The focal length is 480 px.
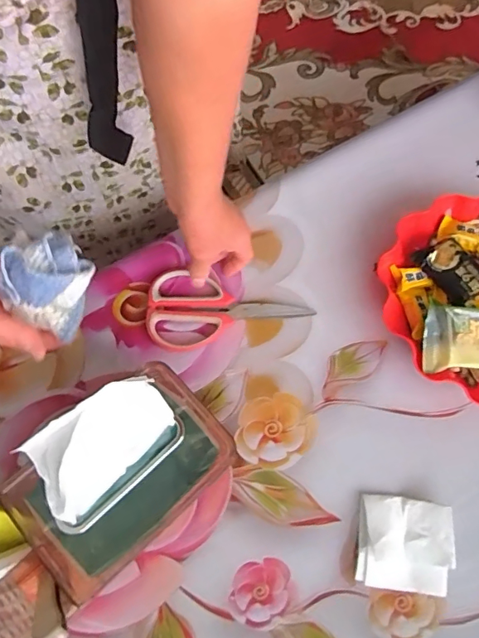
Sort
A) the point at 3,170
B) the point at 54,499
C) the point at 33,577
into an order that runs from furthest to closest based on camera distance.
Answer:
the point at 3,170 → the point at 33,577 → the point at 54,499

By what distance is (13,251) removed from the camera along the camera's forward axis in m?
0.386

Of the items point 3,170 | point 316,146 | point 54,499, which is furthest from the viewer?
point 316,146

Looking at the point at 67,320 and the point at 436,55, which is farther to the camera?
the point at 436,55

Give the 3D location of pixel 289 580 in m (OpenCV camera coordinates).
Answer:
(0.048, 0.249, 0.454)

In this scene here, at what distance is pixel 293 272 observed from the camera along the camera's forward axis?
55.7 centimetres

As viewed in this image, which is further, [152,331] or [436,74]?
[436,74]

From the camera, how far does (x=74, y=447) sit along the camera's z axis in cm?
37.3

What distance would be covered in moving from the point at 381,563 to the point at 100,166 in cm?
53.1

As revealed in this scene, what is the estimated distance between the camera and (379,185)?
0.594 m

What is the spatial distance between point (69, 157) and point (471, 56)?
112.5 cm

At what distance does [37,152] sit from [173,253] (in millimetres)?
185

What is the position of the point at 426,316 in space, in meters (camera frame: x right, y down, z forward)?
(0.196, -0.003, 0.501)

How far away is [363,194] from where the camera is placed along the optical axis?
0.590 metres

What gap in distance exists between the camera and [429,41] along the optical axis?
122.5cm

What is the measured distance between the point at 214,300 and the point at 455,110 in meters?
0.432

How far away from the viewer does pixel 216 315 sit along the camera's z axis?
533 millimetres

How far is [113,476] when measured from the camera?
39.6cm

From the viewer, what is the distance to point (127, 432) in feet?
1.302

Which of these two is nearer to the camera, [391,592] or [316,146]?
[391,592]

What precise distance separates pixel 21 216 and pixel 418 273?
49.4 cm

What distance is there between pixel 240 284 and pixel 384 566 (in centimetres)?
32.1

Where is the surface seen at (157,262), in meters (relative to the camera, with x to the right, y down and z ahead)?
(-0.097, -0.067, 0.561)
